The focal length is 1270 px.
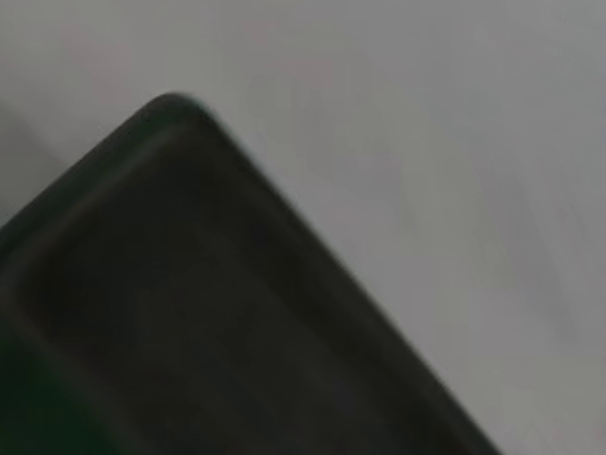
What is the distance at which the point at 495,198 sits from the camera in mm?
475

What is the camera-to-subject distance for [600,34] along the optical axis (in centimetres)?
61.3

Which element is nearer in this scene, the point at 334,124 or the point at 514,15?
the point at 334,124

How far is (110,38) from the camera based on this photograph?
338 millimetres

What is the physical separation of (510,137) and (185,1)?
177mm

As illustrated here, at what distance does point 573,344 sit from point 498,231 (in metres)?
0.051

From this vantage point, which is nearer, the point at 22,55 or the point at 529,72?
the point at 22,55

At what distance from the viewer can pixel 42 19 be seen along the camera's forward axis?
12.61 inches

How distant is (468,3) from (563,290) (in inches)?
4.72

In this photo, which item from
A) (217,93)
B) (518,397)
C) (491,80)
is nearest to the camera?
(217,93)

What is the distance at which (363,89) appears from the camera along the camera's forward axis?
0.431 meters

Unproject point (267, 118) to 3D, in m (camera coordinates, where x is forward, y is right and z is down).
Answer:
(0.382, -0.010, -0.033)

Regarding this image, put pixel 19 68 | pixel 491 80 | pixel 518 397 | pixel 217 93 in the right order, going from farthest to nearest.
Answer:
pixel 491 80 → pixel 518 397 → pixel 217 93 → pixel 19 68

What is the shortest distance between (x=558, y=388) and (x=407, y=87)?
0.382ft

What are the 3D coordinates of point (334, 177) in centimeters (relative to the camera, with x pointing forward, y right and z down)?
(39.8, 1.0, -1.6)

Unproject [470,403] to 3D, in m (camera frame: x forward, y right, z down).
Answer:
(0.413, 0.052, 0.055)

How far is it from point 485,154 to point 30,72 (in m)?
0.218

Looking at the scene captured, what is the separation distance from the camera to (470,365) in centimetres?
42.0

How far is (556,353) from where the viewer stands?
468mm

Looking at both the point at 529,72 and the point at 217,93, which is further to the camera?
the point at 529,72

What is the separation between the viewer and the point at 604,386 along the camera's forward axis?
48.7 centimetres

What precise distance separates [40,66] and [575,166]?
284 millimetres

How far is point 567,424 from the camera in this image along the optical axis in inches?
17.94
